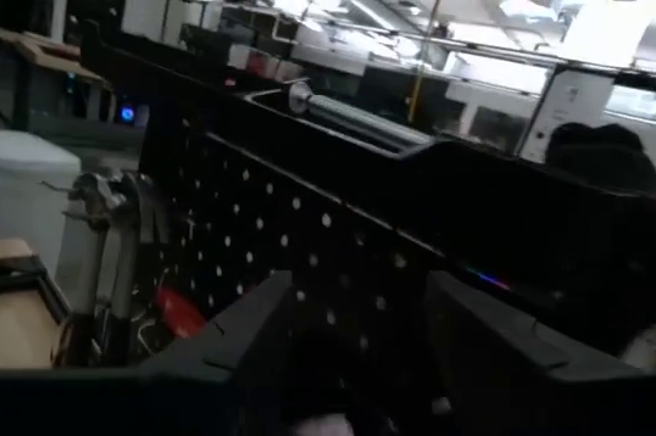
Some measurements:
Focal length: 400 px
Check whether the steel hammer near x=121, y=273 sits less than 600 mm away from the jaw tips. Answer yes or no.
Yes
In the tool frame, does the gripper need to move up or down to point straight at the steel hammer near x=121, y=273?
Down
